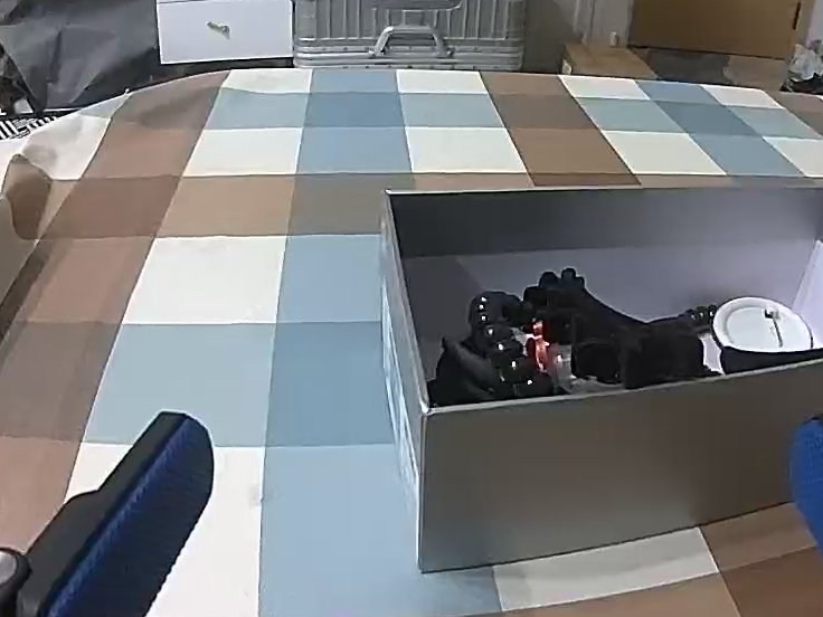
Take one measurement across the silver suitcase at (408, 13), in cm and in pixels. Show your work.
True size ≈ 47.9 cm
Edges: (294, 12), (524, 16)
Apparent size = √((524 - 294)² + (16 - 12)²) = 230 px
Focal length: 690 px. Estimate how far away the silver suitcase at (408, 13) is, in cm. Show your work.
Depth = focal length × true size / apparent size = 690 × 47.9 / 230 = 143.7 cm
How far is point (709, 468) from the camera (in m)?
0.17
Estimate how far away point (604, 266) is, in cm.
25.4
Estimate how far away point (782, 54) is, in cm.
237.1
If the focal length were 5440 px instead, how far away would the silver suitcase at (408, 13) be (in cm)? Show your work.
Depth = focal length × true size / apparent size = 5440 × 47.9 / 230 = 1132.9 cm
